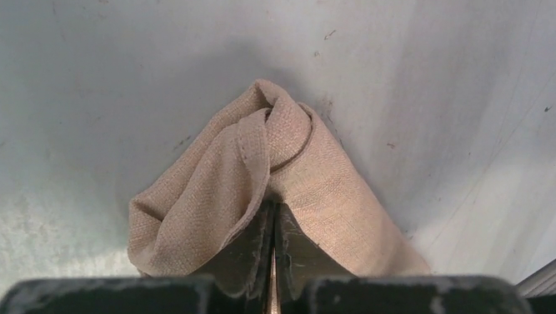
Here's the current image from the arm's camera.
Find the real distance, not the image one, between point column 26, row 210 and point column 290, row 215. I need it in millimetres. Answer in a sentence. A straight line from point column 26, row 210 to point column 290, row 215 would be 82 millimetres long.
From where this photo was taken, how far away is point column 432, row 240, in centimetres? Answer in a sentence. The distance between the lens and point column 432, row 240 is 26.9 centimetres.
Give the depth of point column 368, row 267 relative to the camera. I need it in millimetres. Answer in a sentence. The range from the camera to point column 368, row 267 is 202 millimetres.
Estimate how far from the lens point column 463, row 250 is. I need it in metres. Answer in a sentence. In camera coordinates, point column 463, row 250 has a depth of 0.312 metres.
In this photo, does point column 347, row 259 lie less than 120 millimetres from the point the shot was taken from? no
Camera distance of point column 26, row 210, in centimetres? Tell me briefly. Point column 26, row 210 is at a depth of 10.5 centimetres.
